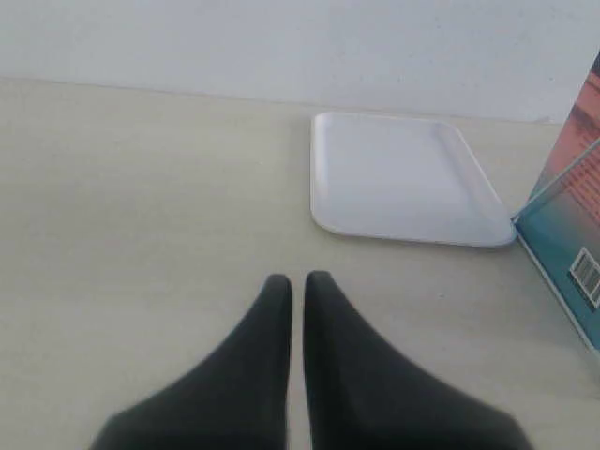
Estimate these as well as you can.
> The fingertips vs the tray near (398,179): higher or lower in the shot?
The fingertips are lower in the shot.
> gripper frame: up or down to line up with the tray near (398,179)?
Go down.
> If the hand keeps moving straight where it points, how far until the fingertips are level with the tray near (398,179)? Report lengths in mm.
392 mm ahead.
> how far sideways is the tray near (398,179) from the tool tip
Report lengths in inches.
Approximately 4.4 in right.
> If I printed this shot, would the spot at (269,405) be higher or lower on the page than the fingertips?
The spot at (269,405) is lower in the shot.
